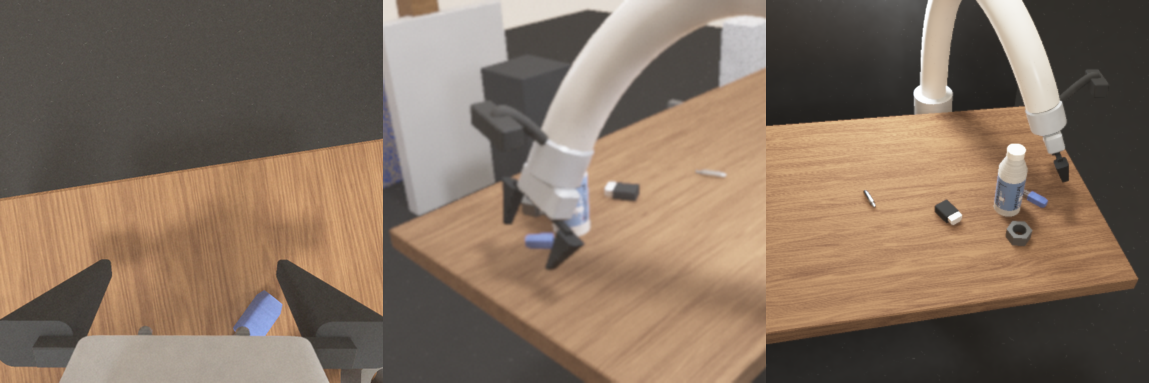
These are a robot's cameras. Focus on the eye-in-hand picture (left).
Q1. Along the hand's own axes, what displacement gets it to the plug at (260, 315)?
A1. Right by 1.8 inches, down by 2.0 inches, forward by 0.8 inches

